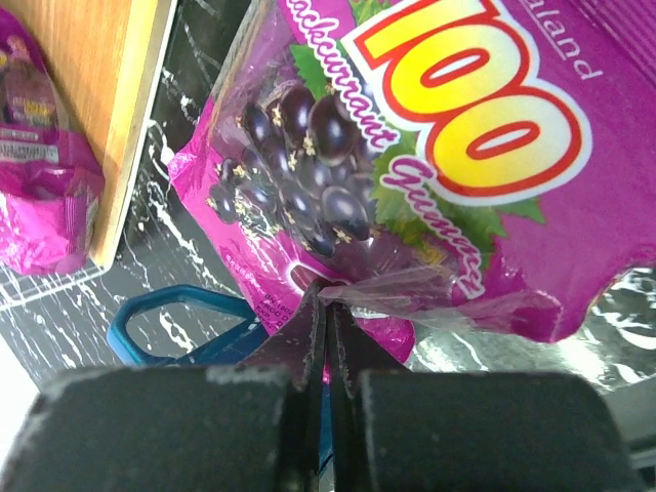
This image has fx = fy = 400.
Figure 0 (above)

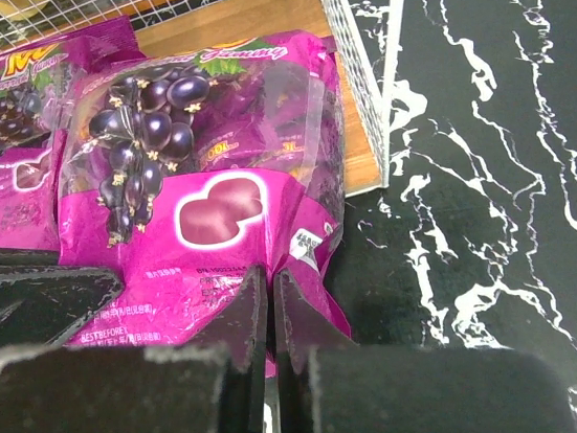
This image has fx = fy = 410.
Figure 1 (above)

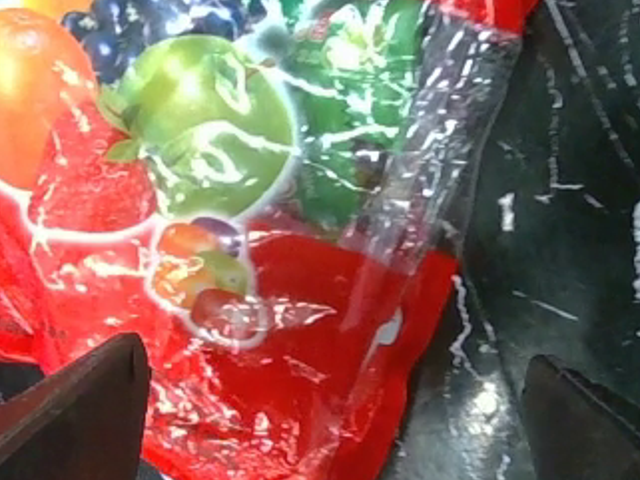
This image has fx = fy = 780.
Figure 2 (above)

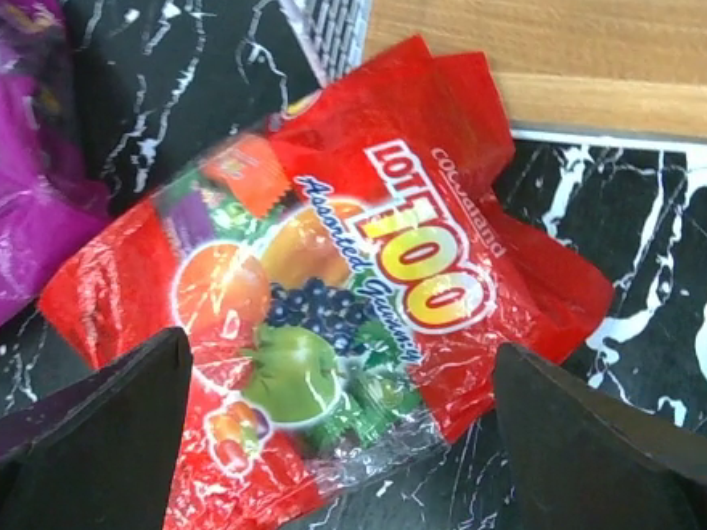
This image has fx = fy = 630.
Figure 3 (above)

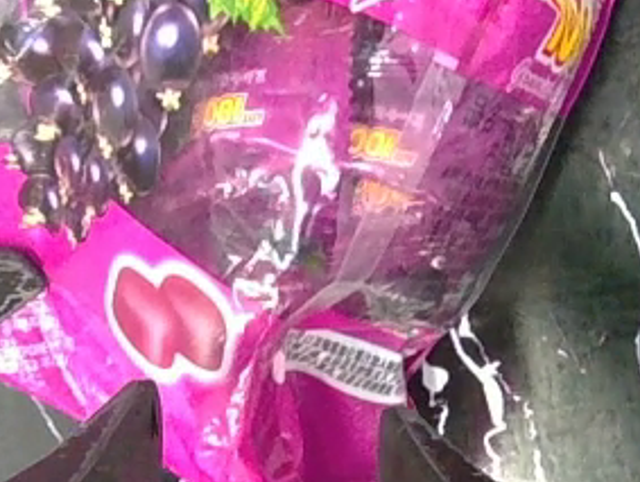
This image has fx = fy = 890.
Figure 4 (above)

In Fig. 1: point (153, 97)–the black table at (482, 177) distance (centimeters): 19.9
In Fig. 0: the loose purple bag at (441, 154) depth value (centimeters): 9.2
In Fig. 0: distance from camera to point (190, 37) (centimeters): 22.4
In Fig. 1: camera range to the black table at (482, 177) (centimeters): 25.4
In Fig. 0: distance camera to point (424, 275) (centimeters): 11.0
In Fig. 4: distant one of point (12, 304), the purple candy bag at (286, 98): point (12, 304)
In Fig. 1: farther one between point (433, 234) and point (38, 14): point (38, 14)
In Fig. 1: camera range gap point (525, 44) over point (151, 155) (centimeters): 13.3
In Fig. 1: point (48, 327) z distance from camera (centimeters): 13.7
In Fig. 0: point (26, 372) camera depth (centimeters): 71.3
